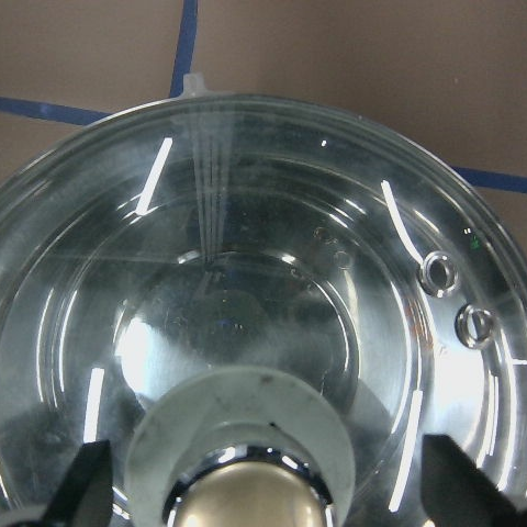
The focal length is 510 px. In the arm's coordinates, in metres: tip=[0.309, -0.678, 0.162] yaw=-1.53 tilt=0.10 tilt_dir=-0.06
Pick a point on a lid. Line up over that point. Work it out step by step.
Lid: at (199, 235)
Where the gripper would land: (262, 447)
Error right in the image ≈ -0.023 m
Error up in the image ≈ 0.071 m
Image right, in the arm's axes = (cos(yaw), sin(yaw)) = (cos(-1.53), sin(-1.53)) = (0.041, -0.999)
Image up, in the arm's axes = (-sin(yaw), cos(yaw)) = (0.999, 0.041)
Move = error right × image right + error up × image up = -0.023 × (0.041, -0.999) + 0.071 × (0.999, 0.041) = (0.070, 0.026) m
Goal = tip + move = (0.309, -0.678) + (0.070, 0.026) = (0.379, -0.652) m
Length of the move = √(0.070² + 0.026²) = 0.075 m
Lined up before moving (within 0.02 m)? 0.075 ≥ 0.02, so no
